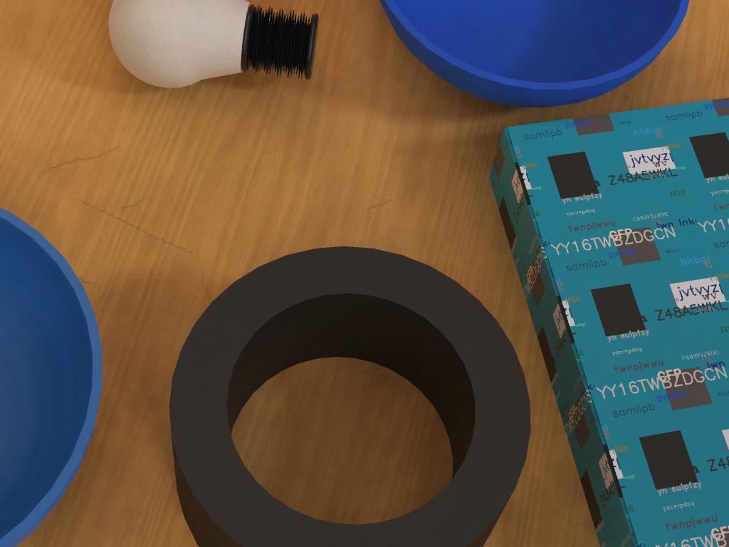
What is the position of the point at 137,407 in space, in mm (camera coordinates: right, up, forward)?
(-77, -45, 460)

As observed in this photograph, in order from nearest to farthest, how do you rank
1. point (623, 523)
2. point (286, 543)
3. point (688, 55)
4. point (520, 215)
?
point (286, 543), point (623, 523), point (520, 215), point (688, 55)

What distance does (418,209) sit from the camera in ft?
1.66

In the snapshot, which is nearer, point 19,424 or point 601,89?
point 19,424

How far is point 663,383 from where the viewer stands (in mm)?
444

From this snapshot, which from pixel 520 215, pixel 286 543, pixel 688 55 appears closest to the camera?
pixel 286 543

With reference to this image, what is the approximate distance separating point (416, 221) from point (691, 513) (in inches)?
5.86

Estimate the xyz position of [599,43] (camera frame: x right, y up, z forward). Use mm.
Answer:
(94, 92, 543)

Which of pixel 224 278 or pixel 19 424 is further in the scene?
pixel 224 278

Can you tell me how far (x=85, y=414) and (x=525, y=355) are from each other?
0.16 meters

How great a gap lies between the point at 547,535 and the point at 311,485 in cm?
8.0

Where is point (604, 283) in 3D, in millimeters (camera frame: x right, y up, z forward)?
(81, -3, 460)

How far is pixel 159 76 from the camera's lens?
499mm

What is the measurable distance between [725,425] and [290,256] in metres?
0.15

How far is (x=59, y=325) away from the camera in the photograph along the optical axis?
44.6 centimetres

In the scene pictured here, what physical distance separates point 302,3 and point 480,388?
202 millimetres

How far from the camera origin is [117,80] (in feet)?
1.72

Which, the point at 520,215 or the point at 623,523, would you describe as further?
the point at 520,215

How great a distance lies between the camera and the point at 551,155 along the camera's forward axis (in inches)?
19.03

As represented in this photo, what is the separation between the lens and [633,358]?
17.63 inches

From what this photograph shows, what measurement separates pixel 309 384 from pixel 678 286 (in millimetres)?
130

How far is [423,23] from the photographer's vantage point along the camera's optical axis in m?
0.54

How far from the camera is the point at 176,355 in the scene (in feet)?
1.54
